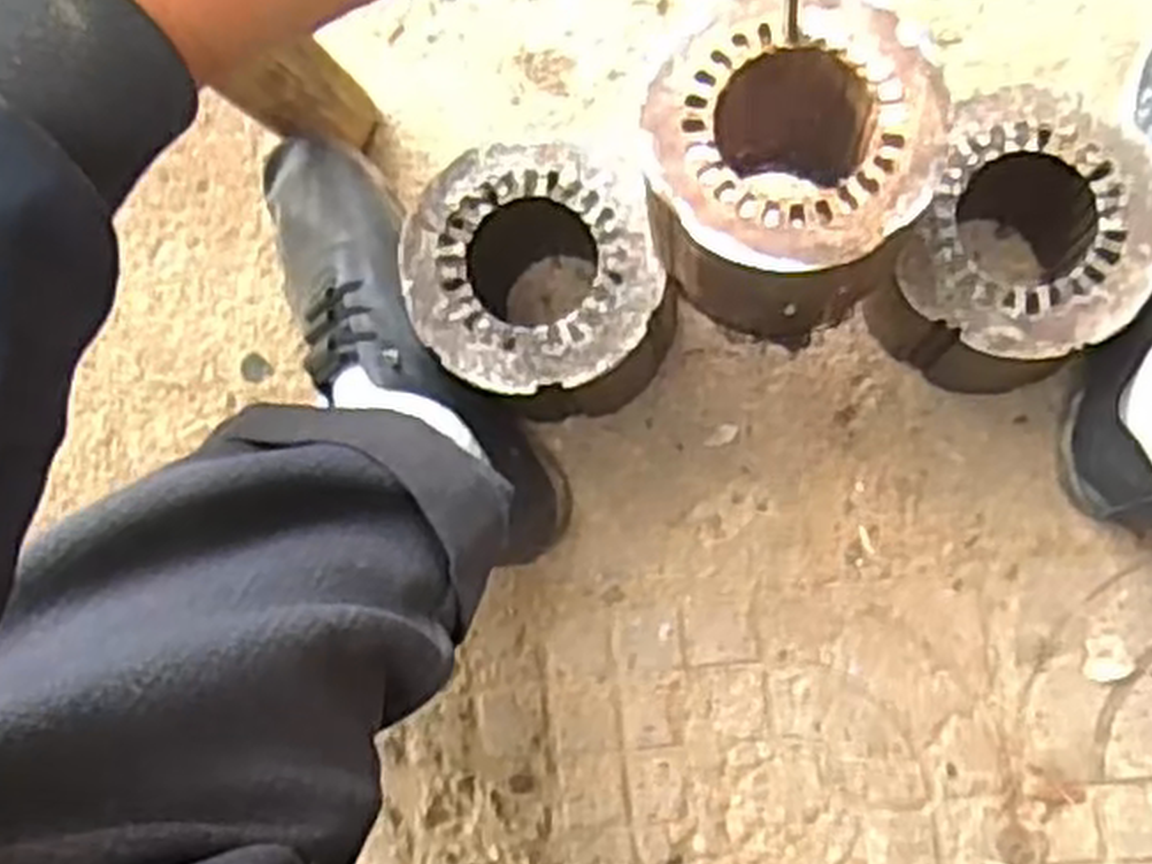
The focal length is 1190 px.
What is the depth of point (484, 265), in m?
0.581
